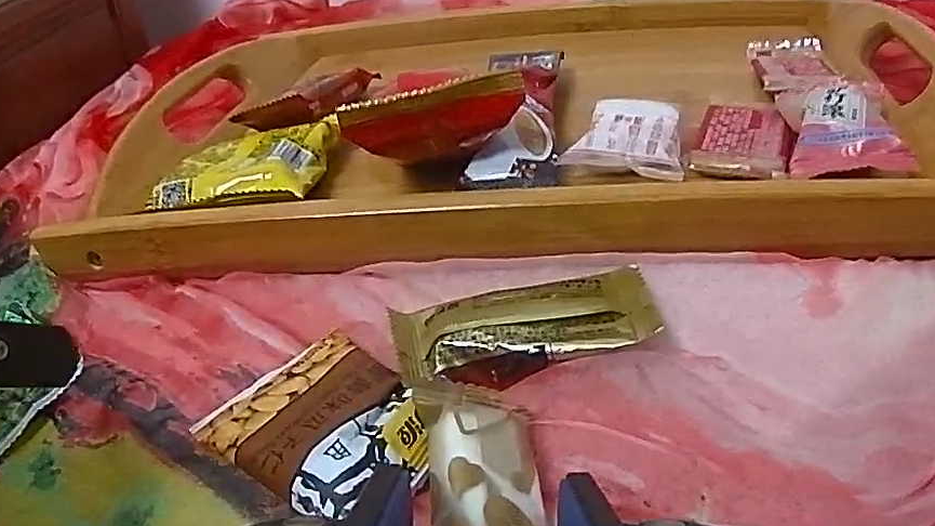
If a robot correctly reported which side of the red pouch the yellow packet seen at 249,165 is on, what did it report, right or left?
left
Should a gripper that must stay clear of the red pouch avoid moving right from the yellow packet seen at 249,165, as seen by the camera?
yes
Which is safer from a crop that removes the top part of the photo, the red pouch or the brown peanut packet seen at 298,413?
the brown peanut packet
